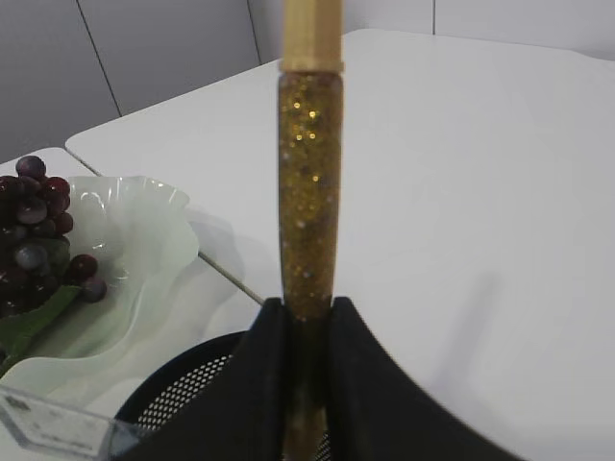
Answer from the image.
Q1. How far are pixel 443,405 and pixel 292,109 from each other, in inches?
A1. Around 8.1 in

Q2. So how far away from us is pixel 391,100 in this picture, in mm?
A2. Around 595 mm

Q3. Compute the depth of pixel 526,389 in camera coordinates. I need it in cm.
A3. Around 24.5 cm

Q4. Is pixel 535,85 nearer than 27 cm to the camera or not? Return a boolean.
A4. False

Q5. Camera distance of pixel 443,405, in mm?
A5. Around 245 mm

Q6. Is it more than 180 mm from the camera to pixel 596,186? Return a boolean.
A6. True

